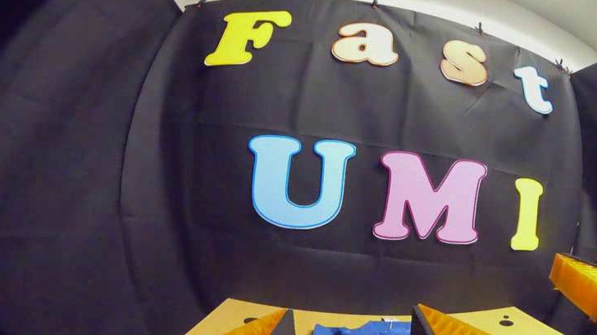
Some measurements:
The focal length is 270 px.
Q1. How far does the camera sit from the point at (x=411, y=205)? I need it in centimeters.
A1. About 66.3 cm from the camera.

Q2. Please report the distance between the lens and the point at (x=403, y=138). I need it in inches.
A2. 27.3 in from the camera.

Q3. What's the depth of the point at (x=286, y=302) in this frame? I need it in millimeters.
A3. It's 724 mm away.

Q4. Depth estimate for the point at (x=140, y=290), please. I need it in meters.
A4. I'd estimate 0.711 m.

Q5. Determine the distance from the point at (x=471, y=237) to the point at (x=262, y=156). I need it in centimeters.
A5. Approximately 67.5 cm.

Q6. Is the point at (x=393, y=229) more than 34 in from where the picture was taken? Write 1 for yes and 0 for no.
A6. 0

